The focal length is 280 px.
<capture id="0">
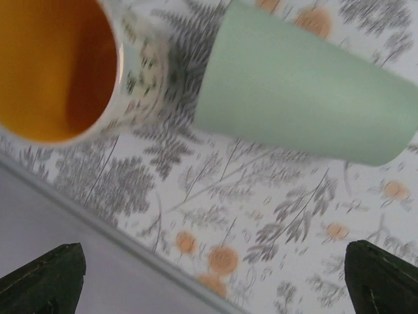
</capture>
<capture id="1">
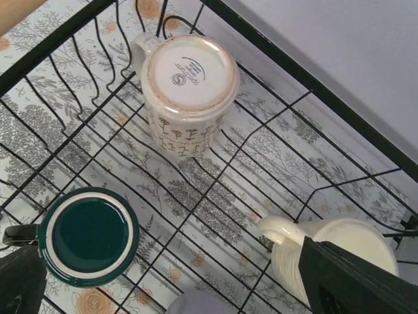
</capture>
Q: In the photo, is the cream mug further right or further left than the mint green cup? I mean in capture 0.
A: Left
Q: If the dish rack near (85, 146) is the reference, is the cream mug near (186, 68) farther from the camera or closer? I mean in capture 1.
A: Closer
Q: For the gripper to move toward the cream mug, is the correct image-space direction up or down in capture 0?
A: Up
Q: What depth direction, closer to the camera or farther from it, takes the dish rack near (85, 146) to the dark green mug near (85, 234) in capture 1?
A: Closer
